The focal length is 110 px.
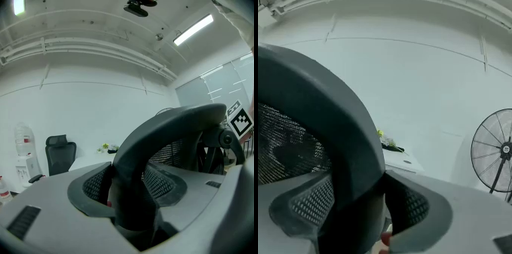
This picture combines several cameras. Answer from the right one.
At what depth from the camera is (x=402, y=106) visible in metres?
1.43

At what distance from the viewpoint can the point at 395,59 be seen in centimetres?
143.0

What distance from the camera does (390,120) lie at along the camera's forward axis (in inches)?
56.48

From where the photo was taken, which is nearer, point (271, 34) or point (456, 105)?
point (456, 105)

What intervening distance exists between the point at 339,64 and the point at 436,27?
165.8 centimetres

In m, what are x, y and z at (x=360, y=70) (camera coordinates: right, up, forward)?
(-0.325, 0.790, 1.449)

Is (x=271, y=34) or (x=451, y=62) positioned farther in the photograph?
(x=271, y=34)

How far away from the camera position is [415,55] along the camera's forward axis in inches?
55.99

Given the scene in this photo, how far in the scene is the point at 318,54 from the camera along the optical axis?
58.19 inches

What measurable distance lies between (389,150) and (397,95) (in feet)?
2.24

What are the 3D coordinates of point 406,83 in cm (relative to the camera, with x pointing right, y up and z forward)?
(29.4, 54.1, 142.5)

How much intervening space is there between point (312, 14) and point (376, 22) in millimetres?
1658

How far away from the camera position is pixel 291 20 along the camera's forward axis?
1522 mm

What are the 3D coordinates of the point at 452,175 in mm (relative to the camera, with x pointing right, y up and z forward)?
(890, -632, 1427)

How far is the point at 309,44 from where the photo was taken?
58.60 inches

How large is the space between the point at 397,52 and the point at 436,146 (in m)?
1.33

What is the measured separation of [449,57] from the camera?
140.8 cm

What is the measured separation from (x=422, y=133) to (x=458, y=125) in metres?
0.48

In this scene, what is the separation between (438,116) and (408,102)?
1.360 ft

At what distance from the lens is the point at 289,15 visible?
60.21 inches
